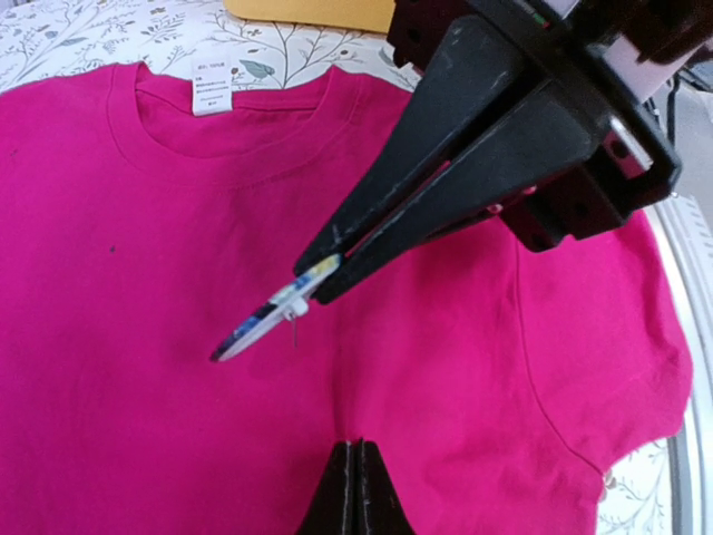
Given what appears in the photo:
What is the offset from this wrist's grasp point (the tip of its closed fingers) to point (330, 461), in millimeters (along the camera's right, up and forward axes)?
(-6, 5, -13)

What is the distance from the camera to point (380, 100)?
0.739 feet

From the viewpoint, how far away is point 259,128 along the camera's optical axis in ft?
0.677

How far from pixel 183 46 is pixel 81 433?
0.918 ft

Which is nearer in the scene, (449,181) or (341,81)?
(449,181)

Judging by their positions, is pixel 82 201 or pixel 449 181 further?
pixel 82 201

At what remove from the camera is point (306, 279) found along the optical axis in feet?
0.275

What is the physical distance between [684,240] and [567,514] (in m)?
0.243

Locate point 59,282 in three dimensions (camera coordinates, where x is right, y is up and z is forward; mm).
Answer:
(-141, -10, 145)

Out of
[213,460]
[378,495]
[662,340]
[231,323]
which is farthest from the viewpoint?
[662,340]

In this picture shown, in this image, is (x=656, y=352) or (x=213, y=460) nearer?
(x=213, y=460)

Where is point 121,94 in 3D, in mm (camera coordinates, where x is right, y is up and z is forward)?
(-157, 114, 207)

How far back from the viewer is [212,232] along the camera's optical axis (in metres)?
0.170

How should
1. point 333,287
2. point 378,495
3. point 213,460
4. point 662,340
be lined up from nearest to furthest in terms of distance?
1. point 378,495
2. point 333,287
3. point 213,460
4. point 662,340

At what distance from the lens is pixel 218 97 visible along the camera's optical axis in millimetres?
218

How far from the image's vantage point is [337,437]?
0.134 meters

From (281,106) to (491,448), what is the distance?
0.215 m

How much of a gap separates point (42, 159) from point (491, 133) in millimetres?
248

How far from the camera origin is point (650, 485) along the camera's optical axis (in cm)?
13.6

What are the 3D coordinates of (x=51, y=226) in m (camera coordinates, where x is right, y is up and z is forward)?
(-0.160, 0.019, 0.157)

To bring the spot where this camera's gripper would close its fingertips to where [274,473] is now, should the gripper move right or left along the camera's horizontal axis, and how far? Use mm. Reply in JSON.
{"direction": "left", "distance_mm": 30}

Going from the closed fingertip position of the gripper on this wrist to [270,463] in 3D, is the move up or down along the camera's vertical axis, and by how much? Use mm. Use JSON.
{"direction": "down", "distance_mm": 23}

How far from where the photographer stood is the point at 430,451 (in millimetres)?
134

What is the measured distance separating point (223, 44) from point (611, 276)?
323 millimetres

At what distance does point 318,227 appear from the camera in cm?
17.9

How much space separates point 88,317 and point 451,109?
0.164 meters

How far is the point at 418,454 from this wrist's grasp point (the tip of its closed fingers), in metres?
0.052
